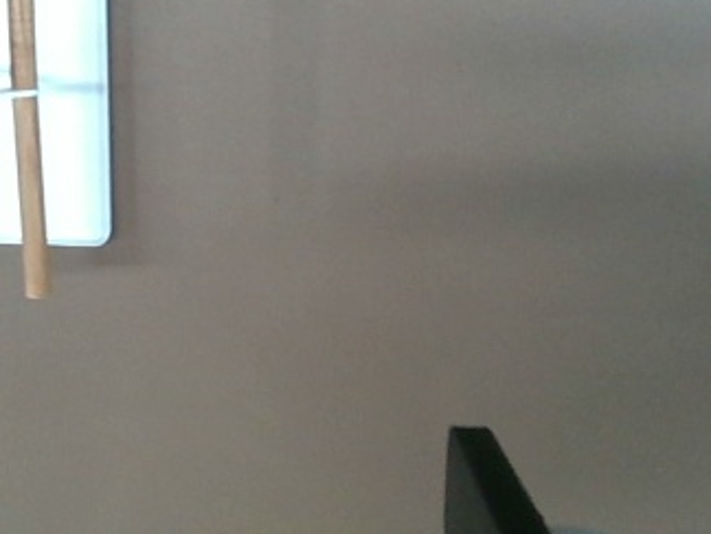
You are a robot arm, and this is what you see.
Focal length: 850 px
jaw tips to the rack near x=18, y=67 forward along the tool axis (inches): 11.8
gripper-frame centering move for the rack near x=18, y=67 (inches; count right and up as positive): [-4.6, 3.2]
